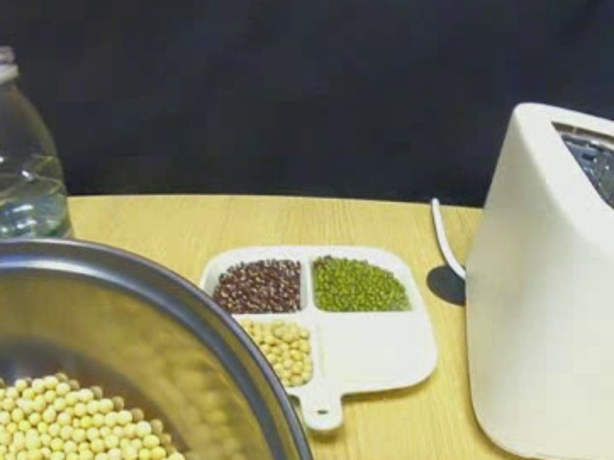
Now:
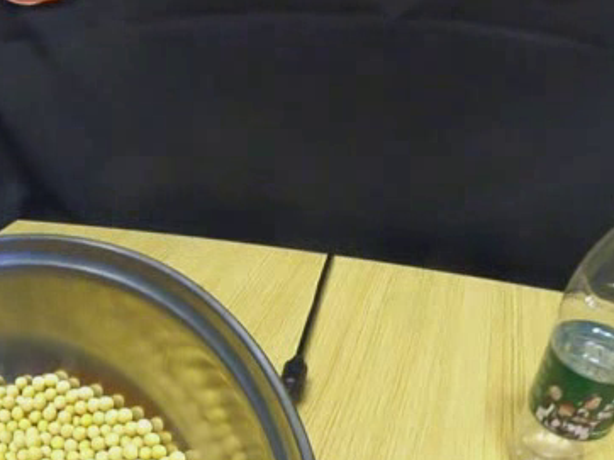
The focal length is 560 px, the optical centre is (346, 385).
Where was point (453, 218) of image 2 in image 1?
[86, 146]
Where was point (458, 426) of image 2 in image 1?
out of view
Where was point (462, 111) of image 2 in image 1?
[72, 44]
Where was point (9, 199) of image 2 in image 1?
out of view
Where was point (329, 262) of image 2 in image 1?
out of view
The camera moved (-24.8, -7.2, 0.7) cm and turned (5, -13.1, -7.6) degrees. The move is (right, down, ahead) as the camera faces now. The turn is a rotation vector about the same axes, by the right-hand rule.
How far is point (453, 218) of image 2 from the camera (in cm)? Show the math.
In image 1: (86, 146)
Lens distortion: too large to triangulate
Depth by eye ≈ 60.8 cm
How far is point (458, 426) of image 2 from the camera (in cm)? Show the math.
In image 1: out of view, so can't triangulate
Depth by eye ≈ 41.0 cm
